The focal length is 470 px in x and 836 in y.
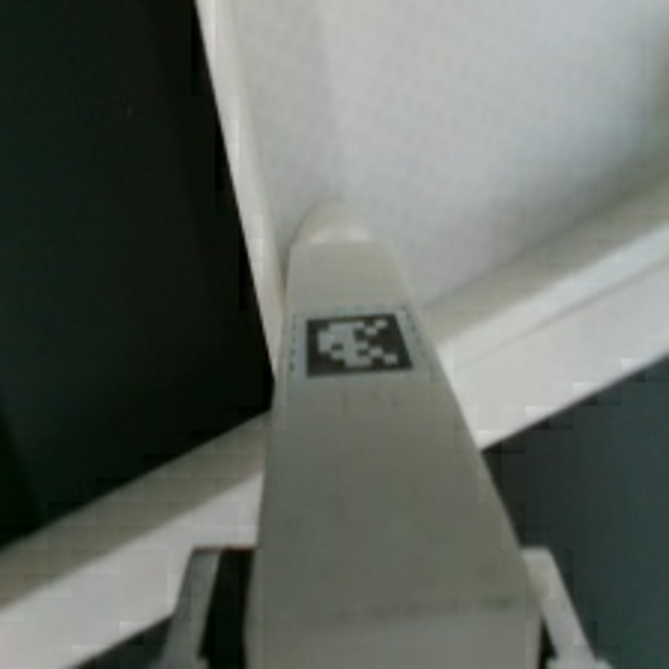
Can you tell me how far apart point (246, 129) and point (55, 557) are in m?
0.119

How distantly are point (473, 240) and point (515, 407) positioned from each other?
0.040 metres

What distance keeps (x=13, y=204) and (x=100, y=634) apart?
0.309 feet

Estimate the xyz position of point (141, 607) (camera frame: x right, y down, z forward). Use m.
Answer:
(-0.073, 0.058, 0.174)

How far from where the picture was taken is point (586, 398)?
0.684 ft

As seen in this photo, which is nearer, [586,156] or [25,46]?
[25,46]

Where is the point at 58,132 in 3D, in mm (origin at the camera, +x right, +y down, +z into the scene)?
(-101, -40, 170)

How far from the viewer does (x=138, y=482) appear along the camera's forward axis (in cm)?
19.5

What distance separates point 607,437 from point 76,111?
9.06 inches

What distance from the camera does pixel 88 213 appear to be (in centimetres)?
17.6

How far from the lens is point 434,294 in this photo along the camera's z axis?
7.50 inches

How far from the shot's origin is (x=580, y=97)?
181mm

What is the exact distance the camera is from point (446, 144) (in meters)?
0.180

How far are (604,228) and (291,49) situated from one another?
4.92 inches

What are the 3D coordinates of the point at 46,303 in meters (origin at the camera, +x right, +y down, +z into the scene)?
(-0.111, -0.006, 0.180)

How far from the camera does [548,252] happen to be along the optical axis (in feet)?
0.608

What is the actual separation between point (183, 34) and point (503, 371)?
133 millimetres

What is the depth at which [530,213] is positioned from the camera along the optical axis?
7.39 inches

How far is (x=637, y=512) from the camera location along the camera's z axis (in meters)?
0.222
